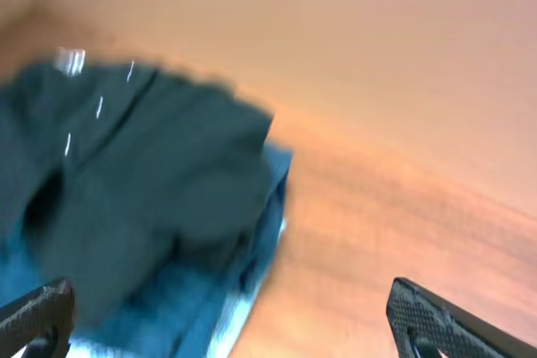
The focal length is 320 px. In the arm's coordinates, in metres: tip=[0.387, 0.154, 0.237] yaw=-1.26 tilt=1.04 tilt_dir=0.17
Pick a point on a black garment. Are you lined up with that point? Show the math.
Black garment: at (117, 153)
Spot straight below the gripper: (177, 346)
Gap right in the image ≈ -0.064 m
Gap up in the image ≈ 0.130 m
Image right, in the arm's axes = (cos(yaw), sin(yaw)) = (cos(-1.26), sin(-1.26)) = (0.306, -0.952)
Image up, in the arm's axes = (-sin(yaw), cos(yaw)) = (0.952, 0.306)
Move = gap right · image right + gap up · image up = -0.064 · (0.306, -0.952) + 0.130 · (0.952, 0.306) = (0.104, 0.101) m
Target = tip + move = (0.387, 0.154) + (0.104, 0.101) = (0.491, 0.255) m
Distance to move = √(0.104² + 0.101²) = 0.145 m
Lined up (within 0.02 m)? 0.145 ≥ 0.02, so no
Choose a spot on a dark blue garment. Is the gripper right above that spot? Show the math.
Dark blue garment: at (161, 324)
Spot straight below the gripper: (177, 346)
Gap right in the image ≈ -0.013 m
Gap up in the image ≈ 0.013 m
Image right, in the arm's axes = (cos(yaw), sin(yaw)) = (cos(-1.26), sin(-1.26)) = (0.306, -0.952)
Image up, in the arm's axes = (-sin(yaw), cos(yaw)) = (0.952, 0.306)
Move = gap right · image right + gap up · image up = -0.013 · (0.306, -0.952) + 0.013 · (0.952, 0.306) = (0.008, 0.016) m
Target = tip + move = (0.387, 0.154) + (0.008, 0.016) = (0.395, 0.170) m
Distance to move = √(0.008² + 0.016²) = 0.018 m
Lined up (within 0.02 m)? 0.018 < 0.02, so yes
